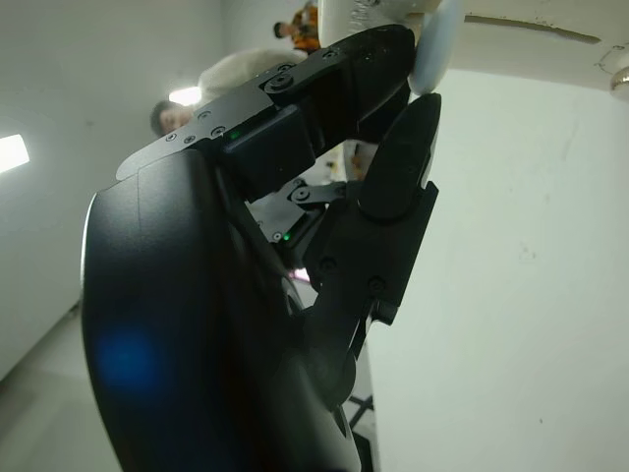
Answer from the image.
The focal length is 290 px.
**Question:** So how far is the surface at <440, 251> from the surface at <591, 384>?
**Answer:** distance from the surface at <440, 251> to the surface at <591, 384> is roughly 21.5 cm

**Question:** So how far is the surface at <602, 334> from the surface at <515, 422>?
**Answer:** distance from the surface at <602, 334> to the surface at <515, 422> is roughly 10.8 cm

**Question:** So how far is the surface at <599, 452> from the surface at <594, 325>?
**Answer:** distance from the surface at <599, 452> to the surface at <594, 325> is roughly 6.7 cm

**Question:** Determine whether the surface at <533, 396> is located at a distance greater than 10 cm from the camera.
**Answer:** yes

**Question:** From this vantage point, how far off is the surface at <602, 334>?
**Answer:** The surface at <602, 334> has a depth from the camera of 15.3 cm.

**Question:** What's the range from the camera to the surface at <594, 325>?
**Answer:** The camera is separated from the surface at <594, 325> by 15.8 cm.

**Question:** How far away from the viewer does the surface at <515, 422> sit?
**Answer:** In this image, the depth of the surface at <515, 422> is roughly 21.5 cm.

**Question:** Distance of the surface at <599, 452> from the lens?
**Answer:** From where the picture was taken, the surface at <599, 452> is about 14.5 cm away.

